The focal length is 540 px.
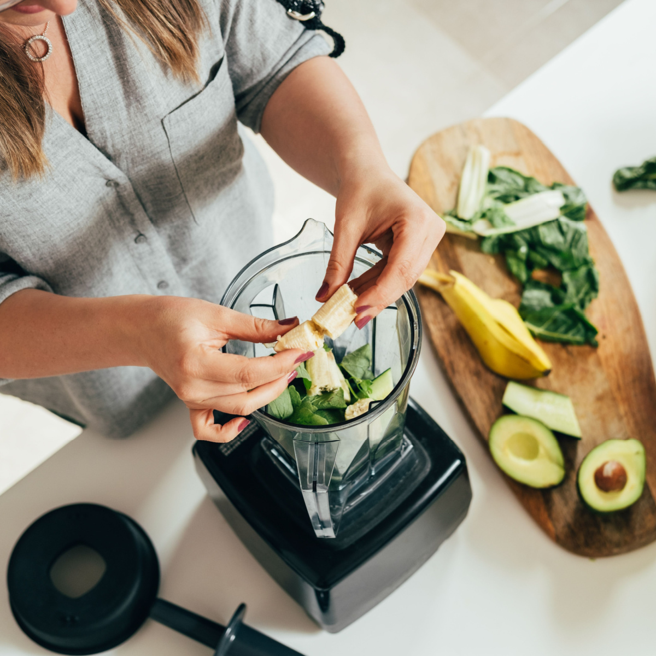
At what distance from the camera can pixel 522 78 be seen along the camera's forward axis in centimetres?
253

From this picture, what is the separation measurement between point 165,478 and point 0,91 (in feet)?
2.04

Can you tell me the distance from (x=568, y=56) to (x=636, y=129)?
0.25 m

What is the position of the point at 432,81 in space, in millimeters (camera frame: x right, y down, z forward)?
(488, -1156, 2547)

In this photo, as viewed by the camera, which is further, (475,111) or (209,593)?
(475,111)

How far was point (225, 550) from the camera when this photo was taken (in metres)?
0.88

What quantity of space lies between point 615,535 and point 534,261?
1.78 feet

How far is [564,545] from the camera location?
34.8 inches

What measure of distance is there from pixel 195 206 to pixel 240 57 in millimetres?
238

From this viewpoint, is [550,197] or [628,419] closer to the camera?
[628,419]

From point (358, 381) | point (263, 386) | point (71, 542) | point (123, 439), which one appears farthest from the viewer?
point (123, 439)

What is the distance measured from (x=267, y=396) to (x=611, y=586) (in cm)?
69

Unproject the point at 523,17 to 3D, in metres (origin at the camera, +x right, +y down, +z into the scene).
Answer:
(0.96, -1.52, 2.66)

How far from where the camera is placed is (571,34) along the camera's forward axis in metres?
2.62

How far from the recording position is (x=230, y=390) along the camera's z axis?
21.8 inches

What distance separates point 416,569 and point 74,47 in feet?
2.84

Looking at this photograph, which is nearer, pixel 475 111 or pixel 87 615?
pixel 87 615

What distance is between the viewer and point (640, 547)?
2.93ft

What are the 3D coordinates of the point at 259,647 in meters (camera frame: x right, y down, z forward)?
(-0.10, 0.45, 0.76)

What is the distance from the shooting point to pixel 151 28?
690 millimetres

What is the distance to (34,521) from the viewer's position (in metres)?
0.85

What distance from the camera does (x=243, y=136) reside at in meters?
1.19

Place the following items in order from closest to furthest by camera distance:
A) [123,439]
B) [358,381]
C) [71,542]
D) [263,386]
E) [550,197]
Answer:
1. [263,386]
2. [358,381]
3. [71,542]
4. [123,439]
5. [550,197]
